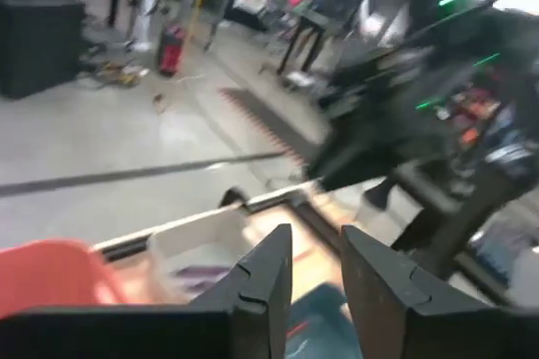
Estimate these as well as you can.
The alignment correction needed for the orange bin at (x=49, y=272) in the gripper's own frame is 29.8 centimetres to the left and 17.8 centimetres down.
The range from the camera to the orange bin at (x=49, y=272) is 38.4 centimetres.
